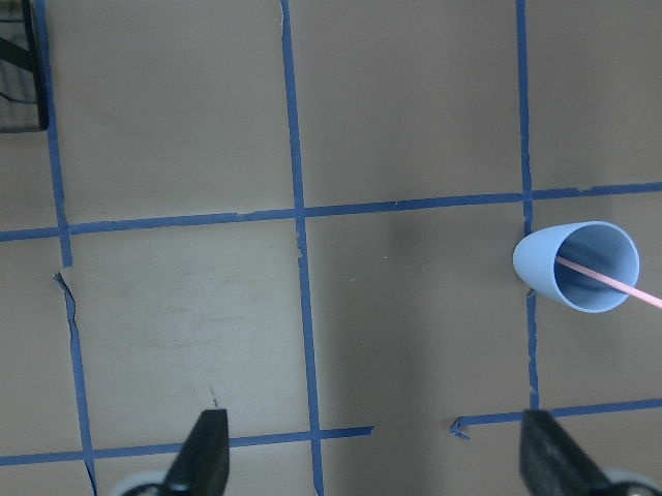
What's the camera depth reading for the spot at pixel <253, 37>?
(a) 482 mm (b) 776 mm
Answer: a
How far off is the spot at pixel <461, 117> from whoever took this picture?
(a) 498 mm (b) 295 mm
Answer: a
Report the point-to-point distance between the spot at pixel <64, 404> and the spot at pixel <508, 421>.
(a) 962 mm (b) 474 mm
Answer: b
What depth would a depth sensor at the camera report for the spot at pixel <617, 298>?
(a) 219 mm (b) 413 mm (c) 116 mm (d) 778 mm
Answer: b
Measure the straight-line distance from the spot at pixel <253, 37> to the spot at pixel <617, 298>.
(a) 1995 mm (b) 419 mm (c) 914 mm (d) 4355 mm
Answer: b
